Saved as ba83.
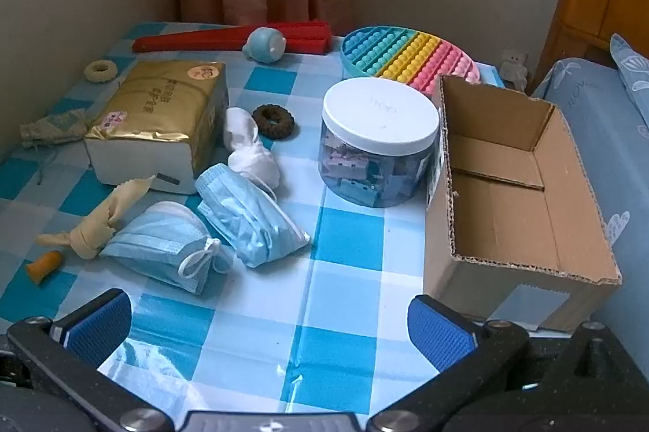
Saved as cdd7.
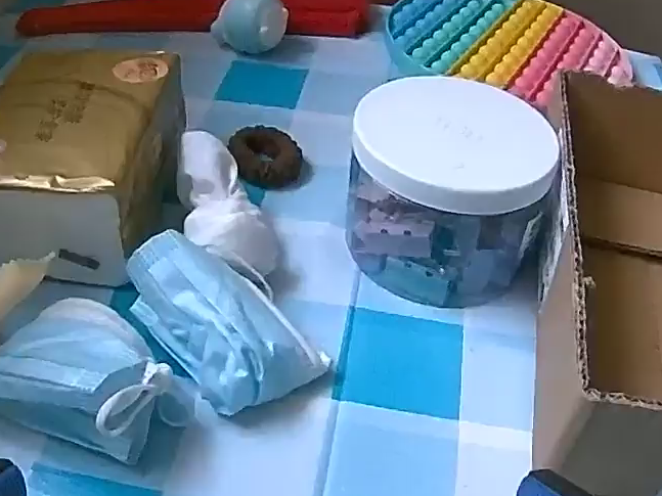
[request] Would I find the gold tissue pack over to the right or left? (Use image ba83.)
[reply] left
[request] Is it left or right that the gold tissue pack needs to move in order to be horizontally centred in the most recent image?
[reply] right
